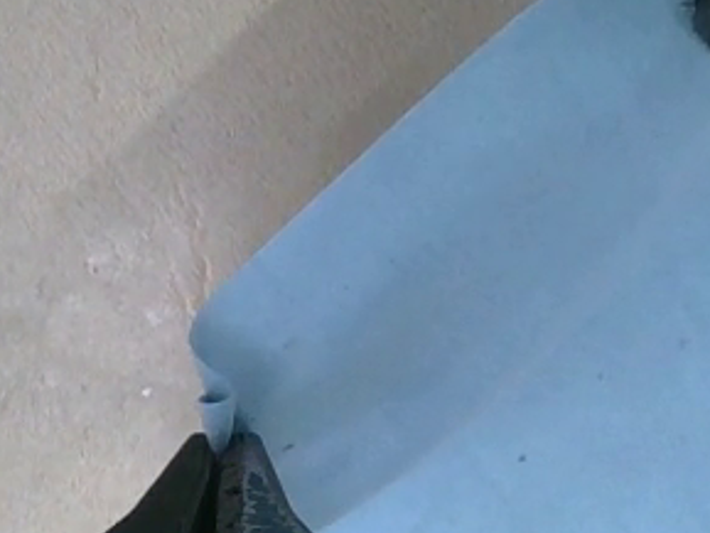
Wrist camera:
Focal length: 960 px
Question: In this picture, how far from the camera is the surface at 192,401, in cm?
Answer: 19.6 cm, roughly.

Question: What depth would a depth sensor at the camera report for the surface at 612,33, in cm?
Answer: 14.3 cm.

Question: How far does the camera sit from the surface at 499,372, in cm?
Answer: The surface at 499,372 sits about 18.1 cm away.

